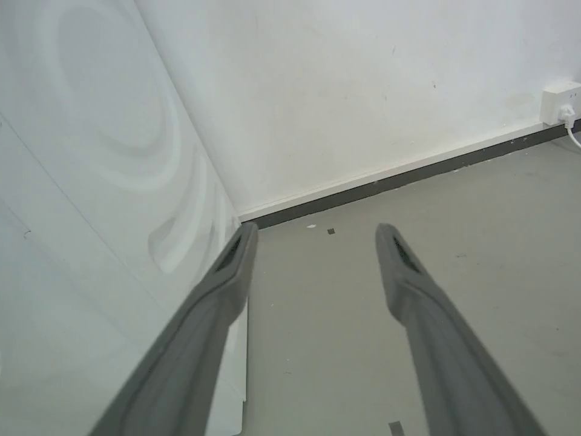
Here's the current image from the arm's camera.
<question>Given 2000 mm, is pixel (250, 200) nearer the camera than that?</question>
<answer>Yes.</answer>
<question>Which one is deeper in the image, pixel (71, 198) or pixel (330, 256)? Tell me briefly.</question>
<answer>Comparing pixel (330, 256) with pixel (71, 198), the object at greater depth is pixel (330, 256).</answer>
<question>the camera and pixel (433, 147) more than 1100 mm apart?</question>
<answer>No.</answer>
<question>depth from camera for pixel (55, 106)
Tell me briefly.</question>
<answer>The depth of pixel (55, 106) is 272 mm.</answer>
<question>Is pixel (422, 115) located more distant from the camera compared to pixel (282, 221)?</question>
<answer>No.</answer>
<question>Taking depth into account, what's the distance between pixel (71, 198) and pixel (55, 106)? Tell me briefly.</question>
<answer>The segment joining pixel (71, 198) and pixel (55, 106) has a length of 88 mm.</answer>
